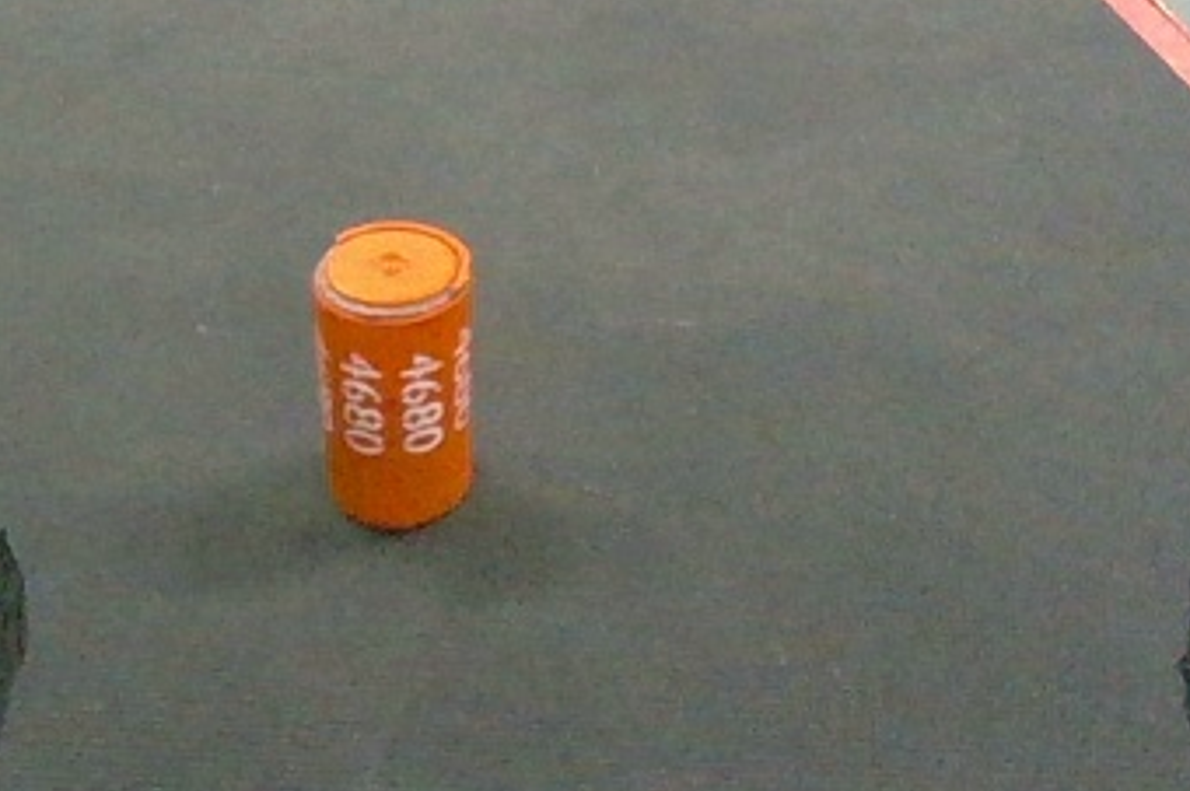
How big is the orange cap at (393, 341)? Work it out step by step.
Actual size ≈ 8.9 cm
Edges: (393, 222), (393, 530)
Size in the image = 530 − 222 = 308 px
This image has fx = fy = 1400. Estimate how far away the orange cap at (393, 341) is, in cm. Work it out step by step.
Distance = focal length × actual size ÷ size in the image = 1400 × 8.9 ÷ 308 = 40.5 cm
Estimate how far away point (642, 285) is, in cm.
52.7
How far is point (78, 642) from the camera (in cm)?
37.3
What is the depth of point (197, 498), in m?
0.421
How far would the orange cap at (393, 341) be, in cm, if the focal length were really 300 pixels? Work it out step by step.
Distance = focal length × actual size ÷ size in the image = 300 × 8.9 ÷ 308 = 8.7 cm
